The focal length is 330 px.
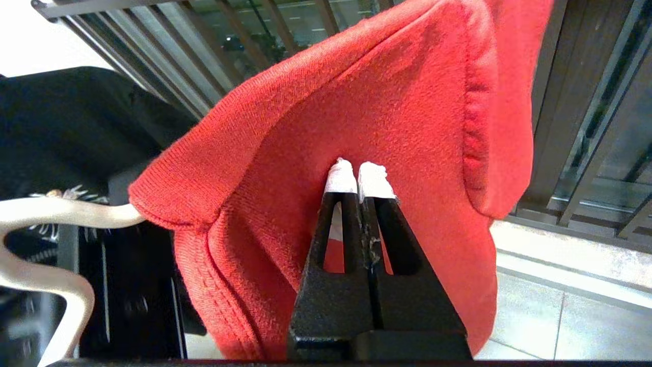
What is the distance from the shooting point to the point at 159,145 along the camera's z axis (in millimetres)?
560

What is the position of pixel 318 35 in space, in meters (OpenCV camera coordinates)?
(-0.020, -0.315, 0.699)

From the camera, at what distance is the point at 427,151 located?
0.18 m

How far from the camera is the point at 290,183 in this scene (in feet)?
0.41

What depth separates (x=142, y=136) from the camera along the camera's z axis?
21.50 inches

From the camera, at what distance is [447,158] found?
18.5 cm

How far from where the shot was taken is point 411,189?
177mm

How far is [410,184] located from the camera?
176 mm

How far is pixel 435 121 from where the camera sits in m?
0.17

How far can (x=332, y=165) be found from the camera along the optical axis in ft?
0.47
